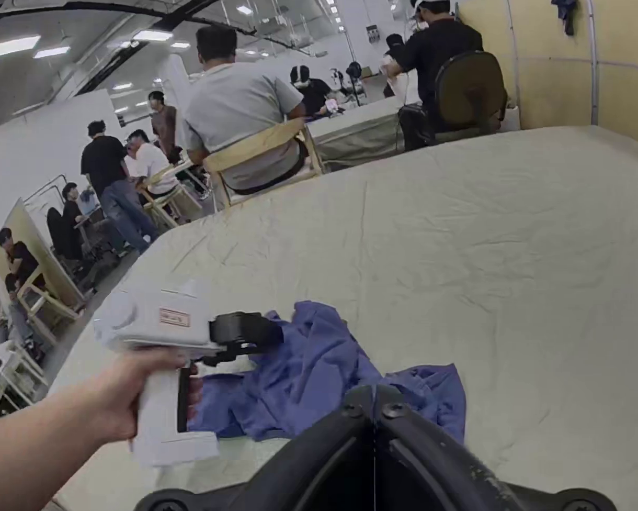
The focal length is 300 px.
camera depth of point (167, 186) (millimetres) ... 3601
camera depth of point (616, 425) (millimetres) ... 161
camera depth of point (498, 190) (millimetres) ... 608
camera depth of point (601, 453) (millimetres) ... 152
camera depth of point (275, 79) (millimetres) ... 1221
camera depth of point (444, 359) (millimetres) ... 337
